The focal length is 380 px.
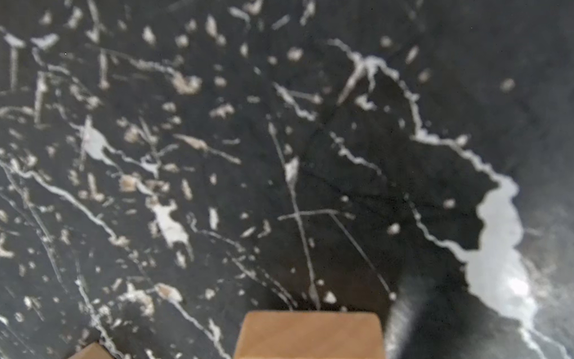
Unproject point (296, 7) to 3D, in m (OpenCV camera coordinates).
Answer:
(0.002, -0.026, 0.065)

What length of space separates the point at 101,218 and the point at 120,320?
2.8 centimetres

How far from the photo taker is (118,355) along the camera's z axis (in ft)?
0.35

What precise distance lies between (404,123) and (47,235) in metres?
0.09

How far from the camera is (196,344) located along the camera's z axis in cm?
9.8

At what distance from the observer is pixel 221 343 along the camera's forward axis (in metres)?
0.10

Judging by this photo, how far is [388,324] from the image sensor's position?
0.263 ft

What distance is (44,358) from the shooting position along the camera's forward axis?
0.385 ft

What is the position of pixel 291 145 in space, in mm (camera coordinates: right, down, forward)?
(1, -6, 73)

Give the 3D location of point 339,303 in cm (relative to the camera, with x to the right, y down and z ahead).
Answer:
(1.2, 2.6, 8.2)

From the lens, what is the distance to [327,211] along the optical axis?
7.6 cm

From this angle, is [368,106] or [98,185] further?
[98,185]

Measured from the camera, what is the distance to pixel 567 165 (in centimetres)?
6.0

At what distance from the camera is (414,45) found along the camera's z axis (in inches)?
2.43

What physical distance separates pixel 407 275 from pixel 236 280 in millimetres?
39

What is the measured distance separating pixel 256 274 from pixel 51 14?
6.2cm

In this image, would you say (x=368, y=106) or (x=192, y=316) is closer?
(x=368, y=106)

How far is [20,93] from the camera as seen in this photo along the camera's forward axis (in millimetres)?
87

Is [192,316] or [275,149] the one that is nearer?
[275,149]

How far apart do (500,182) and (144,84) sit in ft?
0.23

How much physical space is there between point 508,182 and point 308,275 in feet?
0.14
